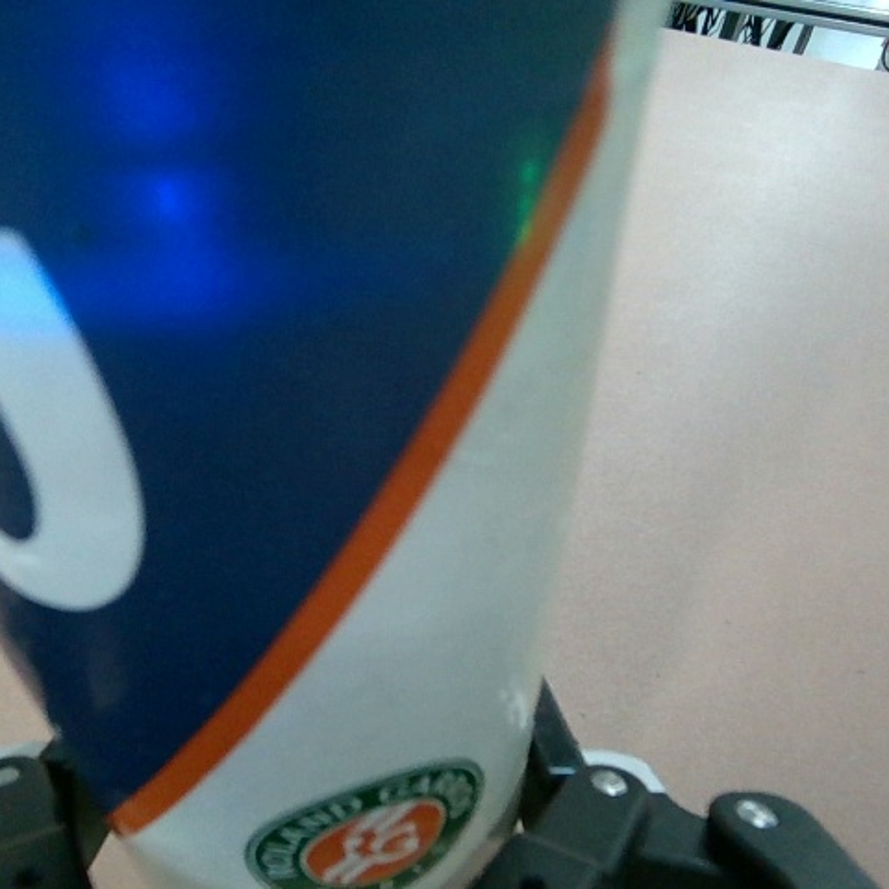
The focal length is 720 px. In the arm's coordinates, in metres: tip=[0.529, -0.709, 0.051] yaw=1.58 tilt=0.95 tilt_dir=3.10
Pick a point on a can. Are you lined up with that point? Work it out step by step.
Can: at (237, 371)
Going straight down, the gripper lands at: (324, 817)
Gap right in the image ≈ -0.009 m
Gap up in the image ≈ -0.027 m, after correcting for the viewing angle (in raw pixels, the point is above the landing spot)
Image right, in the arm's axes = (cos(yaw), sin(yaw)) = (cos(1.58), sin(1.58)) = (-0.009, 1.000)
Image up, in the arm's axes = (-sin(yaw), cos(yaw)) = (-1.000, -0.009)
Move = gap right * image right + gap up * image up = -0.009 * (-0.009, 1.000) + (-0.027) * (-1.000, -0.009) = (0.027, -0.009) m
New position = tip + move = (0.529, -0.709) + (0.027, -0.009) = (0.556, -0.718) m
Length of the move = sqrt(0.027^2 + (-0.009)^2) = 0.028 m
Lined up (within 0.02 m)? 0.028 >= 0.02, so no
